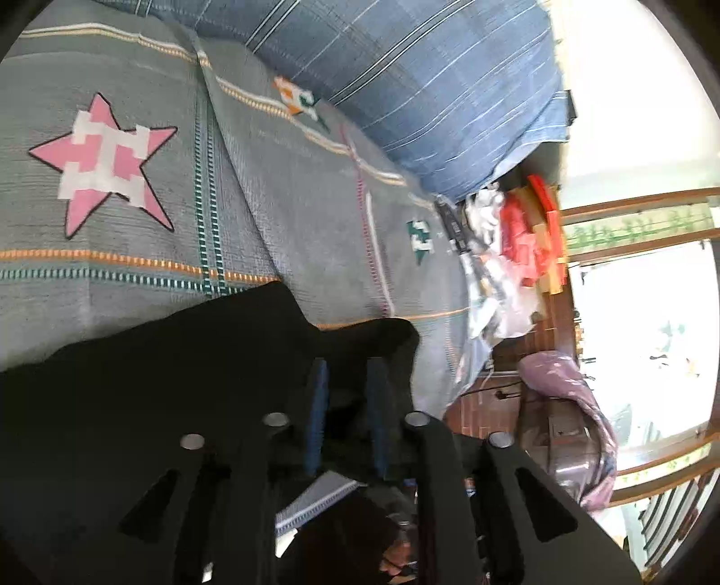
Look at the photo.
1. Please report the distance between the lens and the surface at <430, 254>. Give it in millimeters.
438 mm
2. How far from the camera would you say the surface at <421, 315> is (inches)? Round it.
15 in
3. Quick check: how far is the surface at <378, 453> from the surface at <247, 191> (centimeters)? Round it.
18 cm
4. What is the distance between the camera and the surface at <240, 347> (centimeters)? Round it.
15 cm
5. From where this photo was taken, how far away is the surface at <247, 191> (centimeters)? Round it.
18 cm
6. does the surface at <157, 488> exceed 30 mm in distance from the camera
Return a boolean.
true
